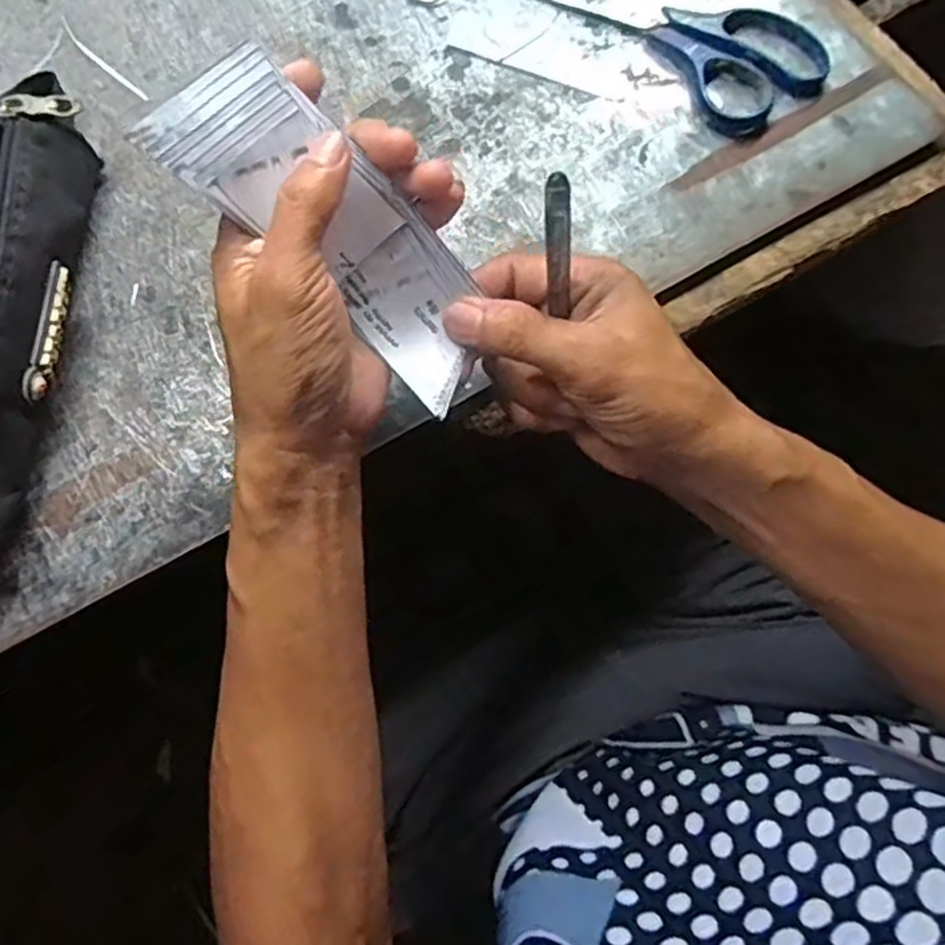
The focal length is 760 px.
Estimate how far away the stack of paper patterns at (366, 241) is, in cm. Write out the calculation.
Endpoints: (166, 101), (470, 379)
Real span ≈ 16.1 cm
Apparent span = sqrt((470 - 166)^2 + (379 - 101)^2) = 412 px
Depth = focal length * real span / apparent span = 760 * 16.1 / 412 = 29.7 cm
